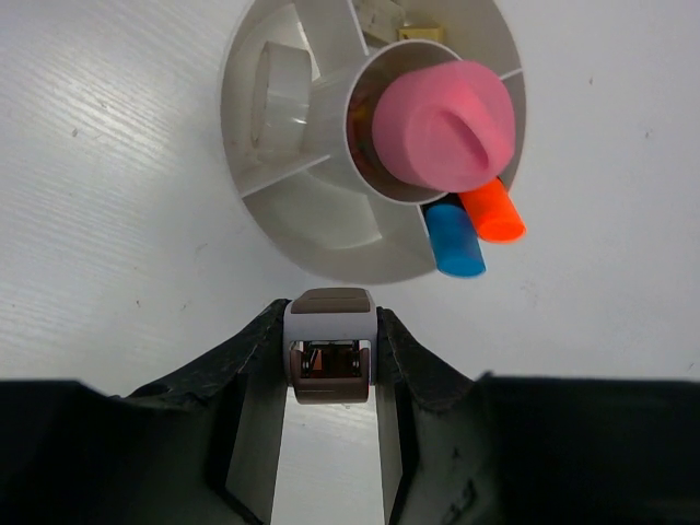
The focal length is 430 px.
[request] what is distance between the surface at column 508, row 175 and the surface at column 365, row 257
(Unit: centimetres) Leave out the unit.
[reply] 8.7
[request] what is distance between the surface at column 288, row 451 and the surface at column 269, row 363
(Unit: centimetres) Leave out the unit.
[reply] 24.4
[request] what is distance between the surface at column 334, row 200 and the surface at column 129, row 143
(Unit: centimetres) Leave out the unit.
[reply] 12.6
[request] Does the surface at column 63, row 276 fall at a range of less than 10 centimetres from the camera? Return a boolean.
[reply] false
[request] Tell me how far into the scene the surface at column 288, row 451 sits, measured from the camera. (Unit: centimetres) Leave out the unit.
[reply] 32.8
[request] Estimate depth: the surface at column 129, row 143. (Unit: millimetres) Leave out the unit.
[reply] 240
